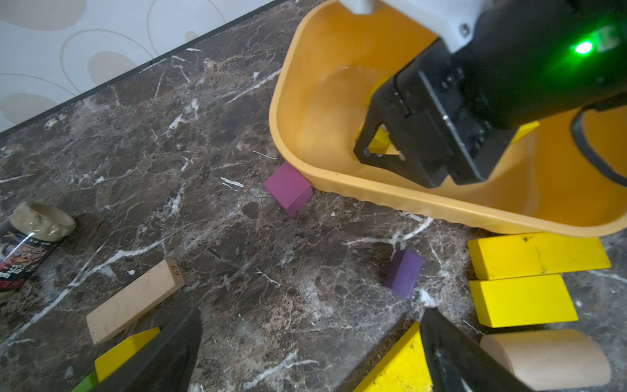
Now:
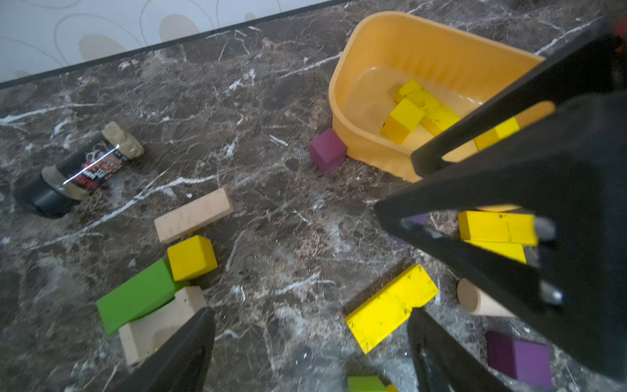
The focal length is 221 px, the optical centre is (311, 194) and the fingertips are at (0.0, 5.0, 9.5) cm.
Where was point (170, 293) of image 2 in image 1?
out of view
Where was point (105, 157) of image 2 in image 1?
[17, 250]
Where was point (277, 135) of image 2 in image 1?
[230, 176]
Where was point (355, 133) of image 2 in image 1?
[307, 172]
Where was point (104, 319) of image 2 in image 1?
out of view
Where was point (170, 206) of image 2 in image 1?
[110, 289]
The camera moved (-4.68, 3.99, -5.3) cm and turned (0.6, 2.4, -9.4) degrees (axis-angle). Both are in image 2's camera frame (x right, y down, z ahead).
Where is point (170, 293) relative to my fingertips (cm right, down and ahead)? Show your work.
Same point in image 1: out of view, so can't triangulate
Depth by eye ≈ 19.5 cm
Right of the camera ≈ -12.5 cm
Down from the camera ≈ 8.3 cm
From the fingertips = (right, down, depth) − fingertips = (-12.5, 8.3, 19.5) − (0.0, 5.0, 9.5) = (-12.5, 3.3, 10.0) cm
Between the fingers? no
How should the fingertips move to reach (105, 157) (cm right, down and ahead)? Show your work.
Same point in image 1: (17, 250)
Lens distortion: small
Corrected for the turn = (17, 250) rotated by (-0.6, -2.4, 9.4) degrees = (-17, 203)
Parallax in x = -17 − 105 = -122 px
Pixels from centre = -17 − 311 = -328 px
Depth = (focal length × move right − pixels from centre × move ahead) / parallax = (221 × (-4.68) − (-328) × (-5.3)) / (-122) = (-1034.28 − 1738.4) / (-122) = -2772.68 / (-122) = 22.7 cm
Right of the camera ≈ -21.3 cm
Down from the camera ≈ -3.5 cm
From the fingertips = (right, down, depth) − fingertips = (-21.3, -3.5, 22.7) − (0.0, 5.0, 9.5) = (-21.3, -8.5, 13.2) cm
Between the fingers? no
